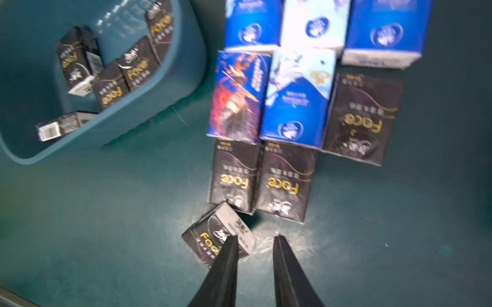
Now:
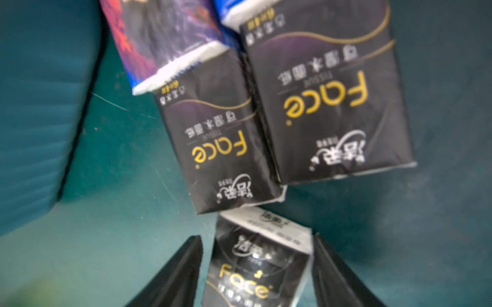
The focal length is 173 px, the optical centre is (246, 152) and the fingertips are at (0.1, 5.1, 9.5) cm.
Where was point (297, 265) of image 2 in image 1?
[241, 255]
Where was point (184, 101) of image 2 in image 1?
[229, 154]
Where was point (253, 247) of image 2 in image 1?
[224, 236]
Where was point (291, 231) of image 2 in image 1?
[247, 238]
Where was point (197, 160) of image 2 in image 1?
[223, 180]
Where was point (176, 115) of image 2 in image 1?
[222, 157]
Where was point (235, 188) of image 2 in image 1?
[233, 200]
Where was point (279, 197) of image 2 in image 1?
[250, 212]
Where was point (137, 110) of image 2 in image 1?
[194, 130]
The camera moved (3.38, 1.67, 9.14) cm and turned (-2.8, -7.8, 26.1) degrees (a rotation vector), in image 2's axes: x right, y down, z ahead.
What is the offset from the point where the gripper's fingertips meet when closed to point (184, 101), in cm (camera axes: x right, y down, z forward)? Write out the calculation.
Match in image 1: (229, 154)
Lens distortion: small
Corrected for the turn = (229, 154) rotated by (2.8, 7.8, -26.1) degrees = (253, 148)
Disparity in x = 253 − 184 = 69 px
Pixels from centre = 253 − 246 = 7 px
Depth = (focal length × move right − pixels from centre × move ahead) ÷ disparity = (173 × 3.38 − 7 × 9.14) ÷ 69 = (584.74 − 63.98) ÷ 69 = 520.76 ÷ 69 = 7.5 cm
Right of the camera = (x − centre x) × depth ÷ focal length = (184 − 246) × 7.5 ÷ 173 = -2.7 cm
Down from the camera = (y − centre y) × depth ÷ focal length = (101 − 152) × 7.5 ÷ 173 = -2.2 cm
Offset = (right, down, depth) − fingertips = (-2.7, -2.2, 7.5) − (0.1, 5.1, 9.5) = (-2.8, -7.3, -2.0) cm
Between the fingers? no
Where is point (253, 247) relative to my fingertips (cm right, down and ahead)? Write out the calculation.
Match in image 1: (224, 236)
Lens distortion: small
Corrected for the turn = (224, 236) rotated by (2.8, 7.8, -26.1) degrees = (284, 222)
Disparity in x = 284 − 253 = 31 px
Pixels from centre = 284 − 246 = 38 px
Depth = (focal length × move right − pixels from centre × move ahead) ÷ disparity = (173 × 3.38 − 38 × 9.14) ÷ 31 = (584.74 − 347.32) ÷ 31 = 237.42 ÷ 31 = 7.7 cm
Right of the camera ≈ 0.3 cm
Down from the camera ≈ 4.0 cm
Offset = (right, down, depth) − fingertips = (0.3, 4.0, 7.7) − (0.1, 5.1, 9.5) = (0.2, -1.1, -1.8) cm
Between the fingers? maybe
